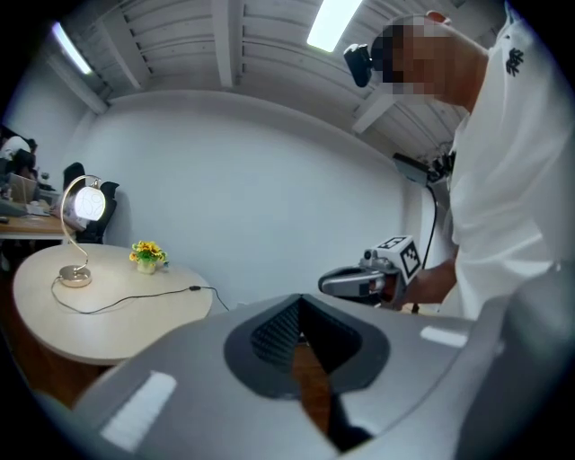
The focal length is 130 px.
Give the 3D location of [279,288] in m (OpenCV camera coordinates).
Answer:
(-0.091, 0.541, 1.170)

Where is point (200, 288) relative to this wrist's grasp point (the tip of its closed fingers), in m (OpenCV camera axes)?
(-0.457, 0.247, 0.470)

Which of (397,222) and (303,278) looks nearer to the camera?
(303,278)

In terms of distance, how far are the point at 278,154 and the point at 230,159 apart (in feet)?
1.408

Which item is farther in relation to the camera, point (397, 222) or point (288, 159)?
point (397, 222)

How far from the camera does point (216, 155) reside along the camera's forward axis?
1011mm

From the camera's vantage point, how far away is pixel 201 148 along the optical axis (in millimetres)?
978

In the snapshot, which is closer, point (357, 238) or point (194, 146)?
point (194, 146)

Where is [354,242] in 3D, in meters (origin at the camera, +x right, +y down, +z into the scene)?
(0.670, 0.132, 1.327)

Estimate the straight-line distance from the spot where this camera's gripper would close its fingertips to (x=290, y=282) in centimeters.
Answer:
116.5

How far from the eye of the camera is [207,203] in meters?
1.015

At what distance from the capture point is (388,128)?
120.4 cm

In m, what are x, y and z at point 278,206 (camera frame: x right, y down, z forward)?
(-0.094, -0.201, 1.150)

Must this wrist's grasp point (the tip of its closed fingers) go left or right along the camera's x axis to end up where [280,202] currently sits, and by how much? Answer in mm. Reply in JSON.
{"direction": "left", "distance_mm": 87}

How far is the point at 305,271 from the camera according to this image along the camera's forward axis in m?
1.221

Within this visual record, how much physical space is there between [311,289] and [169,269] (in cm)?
115.2

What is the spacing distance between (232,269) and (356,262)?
48.25 inches

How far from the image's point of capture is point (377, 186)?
1390 millimetres

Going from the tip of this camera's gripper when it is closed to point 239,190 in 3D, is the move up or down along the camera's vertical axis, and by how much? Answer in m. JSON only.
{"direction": "up", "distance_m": 0.384}

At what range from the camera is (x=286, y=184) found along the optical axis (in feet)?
3.795

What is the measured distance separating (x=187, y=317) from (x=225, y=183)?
0.993 metres

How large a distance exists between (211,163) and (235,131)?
37.8 cm

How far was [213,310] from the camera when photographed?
104.5cm

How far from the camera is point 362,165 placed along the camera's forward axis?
1.331 m

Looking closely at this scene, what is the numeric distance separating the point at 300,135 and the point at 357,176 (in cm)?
72.7
